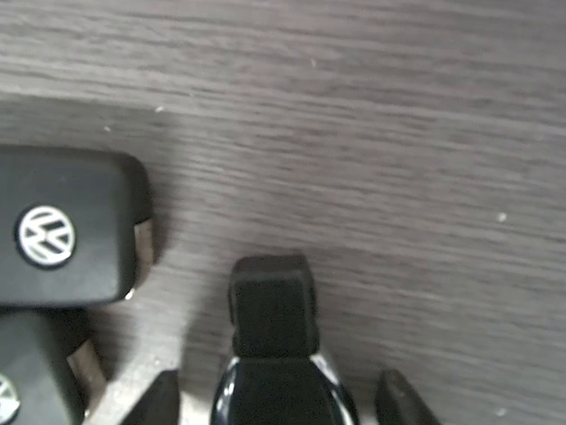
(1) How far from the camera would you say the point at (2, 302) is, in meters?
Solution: 0.090 meters
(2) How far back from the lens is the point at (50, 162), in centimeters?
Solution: 8.4 centimeters
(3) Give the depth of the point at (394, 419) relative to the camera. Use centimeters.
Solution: 8.5 centimeters
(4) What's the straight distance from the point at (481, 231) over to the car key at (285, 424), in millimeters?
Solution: 60 millimeters
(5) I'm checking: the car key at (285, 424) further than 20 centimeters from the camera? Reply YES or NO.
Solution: NO
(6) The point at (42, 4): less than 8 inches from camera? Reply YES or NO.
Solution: YES
